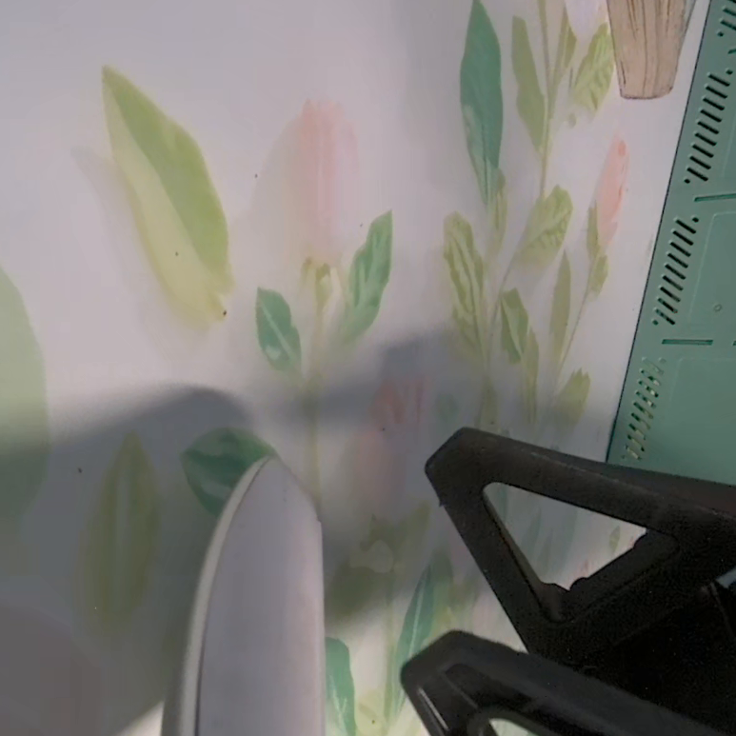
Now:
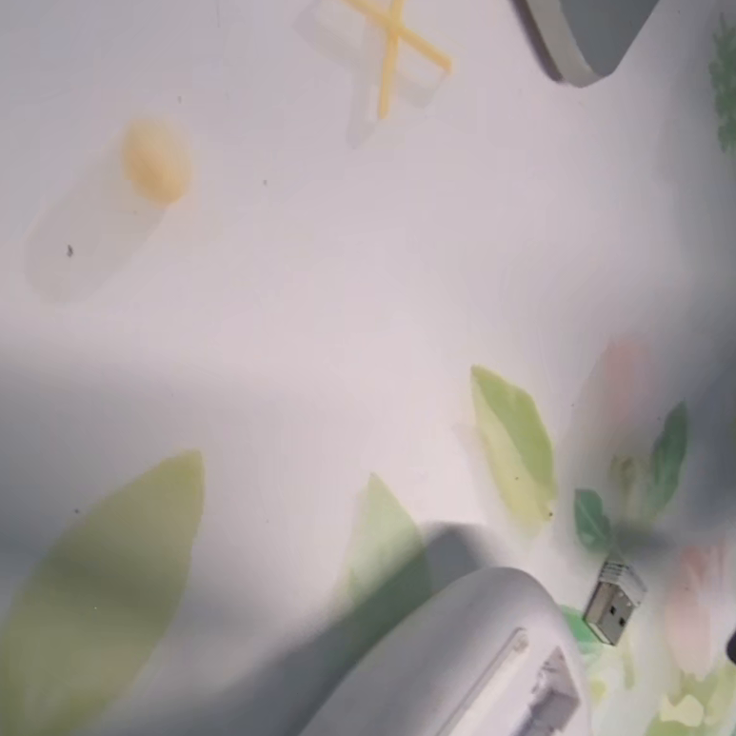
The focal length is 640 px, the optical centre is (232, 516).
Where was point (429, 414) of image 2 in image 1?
[27, 118]
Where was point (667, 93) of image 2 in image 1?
out of view
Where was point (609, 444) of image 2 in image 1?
[302, 240]
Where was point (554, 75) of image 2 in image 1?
out of view
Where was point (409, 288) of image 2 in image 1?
out of view
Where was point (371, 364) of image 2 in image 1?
out of view
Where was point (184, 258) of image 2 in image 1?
out of view
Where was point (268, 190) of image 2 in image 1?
out of view
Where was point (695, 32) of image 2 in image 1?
out of view
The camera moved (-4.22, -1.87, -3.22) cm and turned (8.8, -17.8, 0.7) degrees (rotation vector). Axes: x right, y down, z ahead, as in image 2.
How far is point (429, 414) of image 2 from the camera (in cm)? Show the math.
In image 1: (27, 118)
Lens distortion: small, but non-square pixels can throw off triangulation
Estimated depth ~ 13.9 cm
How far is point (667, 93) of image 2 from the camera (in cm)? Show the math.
In image 1: out of view, so can't triangulate
Estimated depth ~ 17.6 cm
